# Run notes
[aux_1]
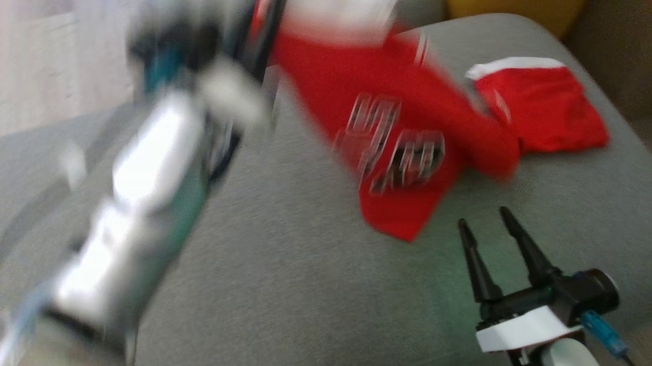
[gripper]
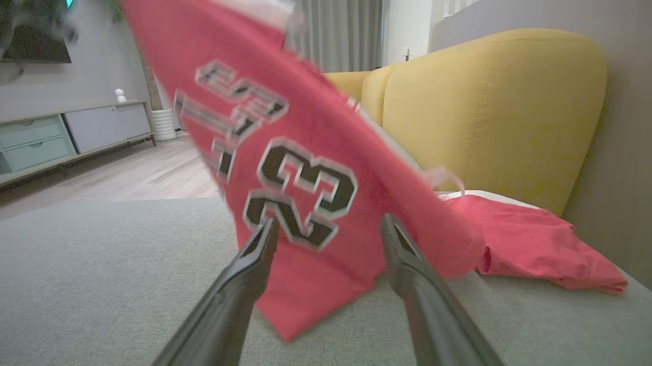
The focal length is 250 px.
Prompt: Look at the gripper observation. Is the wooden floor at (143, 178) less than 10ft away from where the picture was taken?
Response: yes

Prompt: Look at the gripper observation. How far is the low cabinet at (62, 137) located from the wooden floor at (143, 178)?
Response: 2.3ft

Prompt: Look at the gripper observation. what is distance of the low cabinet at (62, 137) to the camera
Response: 5.7ft

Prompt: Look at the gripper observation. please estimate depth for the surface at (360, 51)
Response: 10.4ft

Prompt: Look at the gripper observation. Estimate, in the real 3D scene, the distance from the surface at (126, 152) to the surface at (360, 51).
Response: 9.7ft

